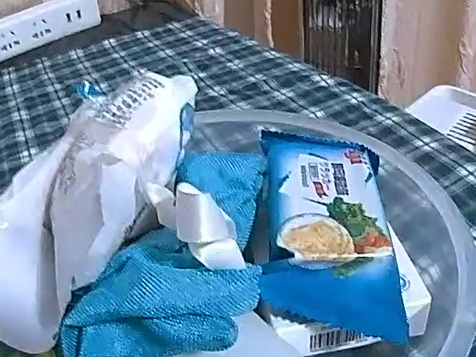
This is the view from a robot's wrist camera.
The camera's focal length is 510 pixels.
Does the blue packet at [332, 269] fit in 3.7in of space side to side?
A. No B. Yes
B.
Q: distance between the white packet at [10, 262] and the blue packet at [332, 269]?
A. 8.9in B. 4.1in C. 1.9in D. 19.2in
B.
